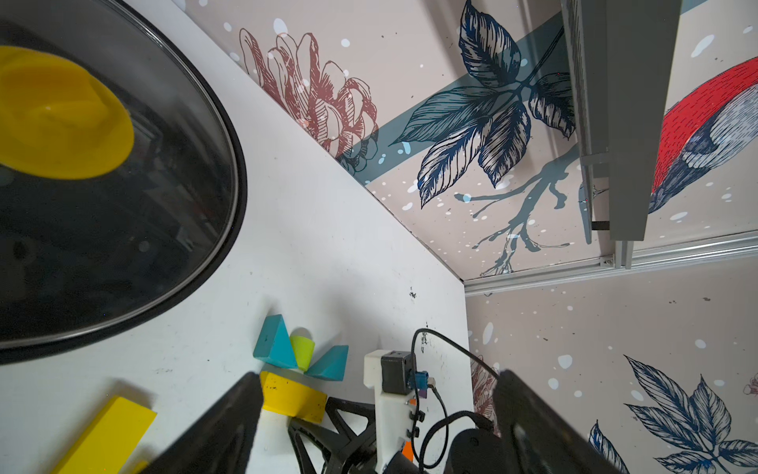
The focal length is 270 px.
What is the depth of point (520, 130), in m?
0.45
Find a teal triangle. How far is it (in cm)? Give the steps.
Location: (272, 351)
Edges: (253, 351), (289, 340)
Size in pixels = sqrt((289 - 253)^2 + (351 - 340)^2) = 38 px
True size ≈ 3.7 cm
Distance from the camera = focal length * true size / size in pixels = 270 * 3.7 / 38 = 26.3 cm
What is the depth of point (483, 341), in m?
0.84
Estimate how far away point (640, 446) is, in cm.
54.4
